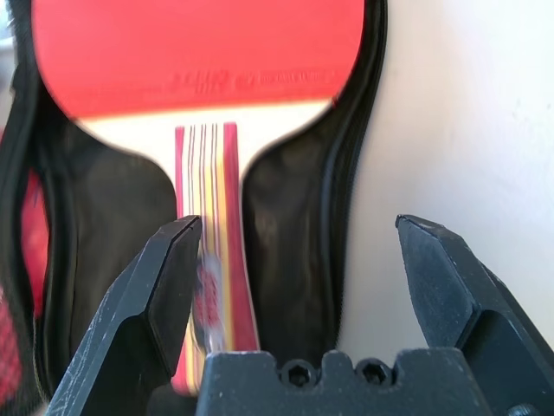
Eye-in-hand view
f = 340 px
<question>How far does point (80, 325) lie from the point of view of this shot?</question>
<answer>13.9 centimetres</answer>
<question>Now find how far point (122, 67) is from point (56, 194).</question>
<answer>6.4 centimetres</answer>
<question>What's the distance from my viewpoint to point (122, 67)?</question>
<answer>15.0 centimetres</answer>
